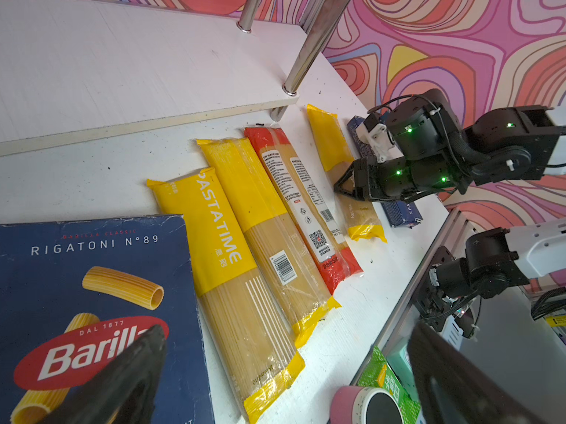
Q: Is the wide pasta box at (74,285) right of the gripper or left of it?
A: Left
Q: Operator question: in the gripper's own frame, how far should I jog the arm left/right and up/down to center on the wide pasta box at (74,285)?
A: 161 mm to the left, 53 mm down
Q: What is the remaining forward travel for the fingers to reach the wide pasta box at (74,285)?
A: About 83 mm
